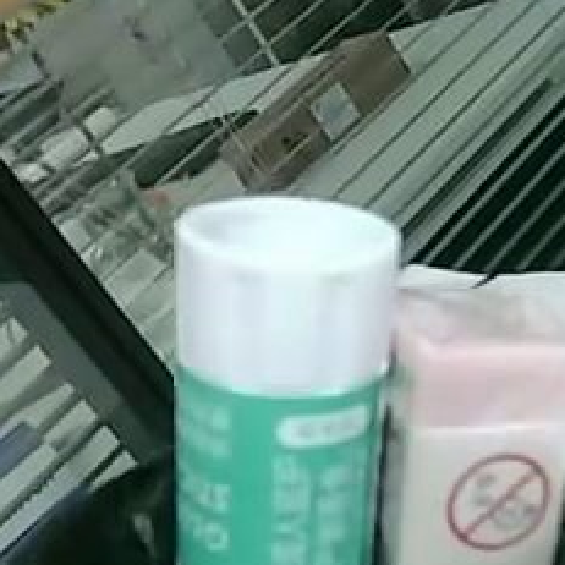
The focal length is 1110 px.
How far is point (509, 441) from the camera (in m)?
0.113
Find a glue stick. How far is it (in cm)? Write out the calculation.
Pixel: (287, 280)
Edges: (177, 555), (368, 555)
Size in the image = 368 - 177 = 191 px
Real size ≈ 1.9 cm
Depth = focal length · real size / size in the image = 1110 · 1.9 / 191 = 11.0 cm
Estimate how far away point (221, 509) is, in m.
0.108
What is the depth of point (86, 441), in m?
0.689
